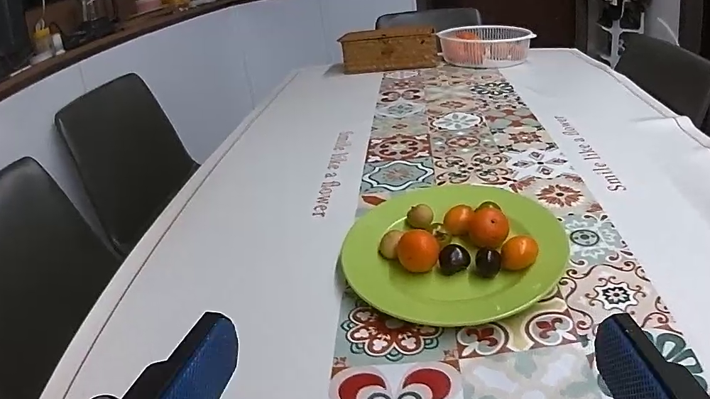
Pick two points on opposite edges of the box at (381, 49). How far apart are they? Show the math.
Real span ≈ 24.7 cm
Edges: (343, 53), (436, 45)
Apparent span = √((436 - 343)² + (53 - 45)²) = 93 px
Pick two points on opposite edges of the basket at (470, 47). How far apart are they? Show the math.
Real span ≈ 23.5 cm
Edges: (440, 46), (529, 46)
Apparent span = 529 - 440 = 89 px
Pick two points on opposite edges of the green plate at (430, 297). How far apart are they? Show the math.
Real span ≈ 21.6 cm
Edges: (341, 255), (569, 255)
Apparent span = 569 - 341 = 228 px
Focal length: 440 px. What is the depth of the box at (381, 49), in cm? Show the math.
Distance from the camera = focal length × real span / apparent span = 440 × 24.7 / 93 = 116.9 cm
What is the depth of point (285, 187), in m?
0.59
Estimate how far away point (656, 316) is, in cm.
32.7
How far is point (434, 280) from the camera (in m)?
0.40
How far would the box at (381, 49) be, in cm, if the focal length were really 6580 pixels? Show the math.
Distance from the camera = focal length × real span / apparent span = 6580 × 24.7 / 93 = 1747.6 cm
